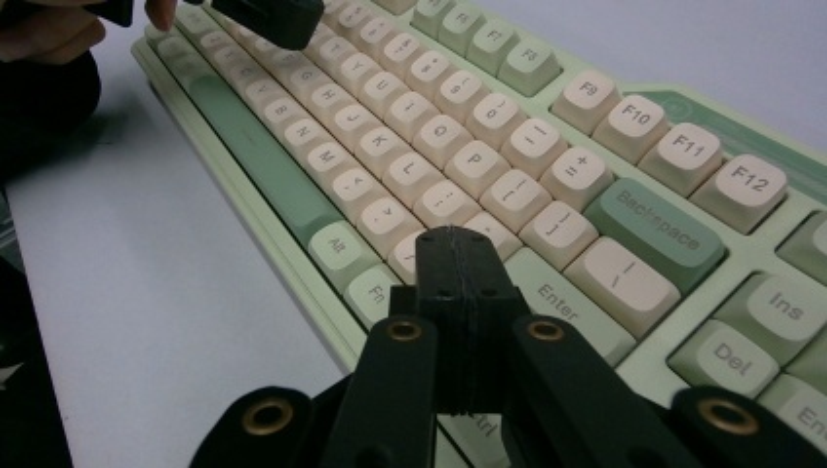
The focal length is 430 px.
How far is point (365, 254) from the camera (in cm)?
14.1
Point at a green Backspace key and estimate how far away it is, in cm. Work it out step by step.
Pixel: (652, 219)
Edge pixels: (638, 255), (674, 207)
Span in pixels = sqrt((674 - 638)**2 + (255 - 207)**2) = 60 px
Physical span ~ 1.8 cm
Distance from the camera = focal length * physical span / span in pixels = 430 * 1.8 / 60 = 12.9 cm
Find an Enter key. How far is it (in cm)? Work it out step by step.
Pixel: (556, 293)
Edge pixels: (510, 260), (622, 357)
Span in pixels = sqrt((622 - 510)**2 + (357 - 260)**2) = 148 px
Physical span ~ 4.0 cm
Distance from the camera = focal length * physical span / span in pixels = 430 * 4.0 / 148 = 11.6 cm
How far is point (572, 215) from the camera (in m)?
0.13
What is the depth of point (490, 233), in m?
0.14
